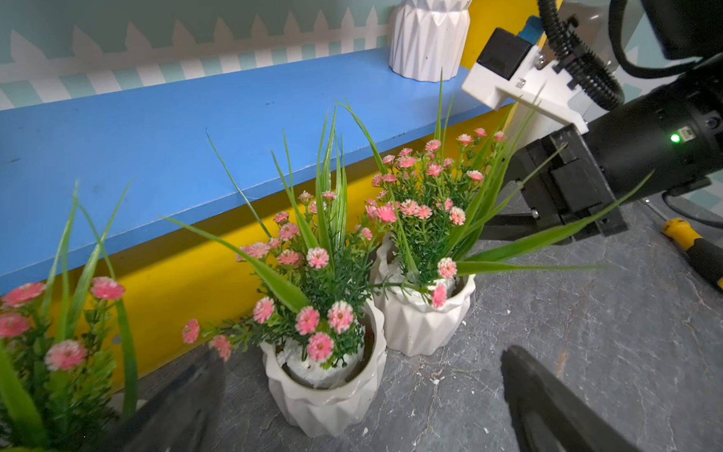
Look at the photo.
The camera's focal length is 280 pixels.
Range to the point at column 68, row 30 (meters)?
0.352 meters.

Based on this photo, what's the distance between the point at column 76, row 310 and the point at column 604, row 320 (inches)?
16.6 inches.

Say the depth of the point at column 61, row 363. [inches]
4.0 inches.

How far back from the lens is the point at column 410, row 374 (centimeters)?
25.6 centimeters.

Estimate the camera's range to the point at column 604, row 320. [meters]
0.301 meters.

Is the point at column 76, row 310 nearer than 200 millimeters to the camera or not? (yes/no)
Yes.

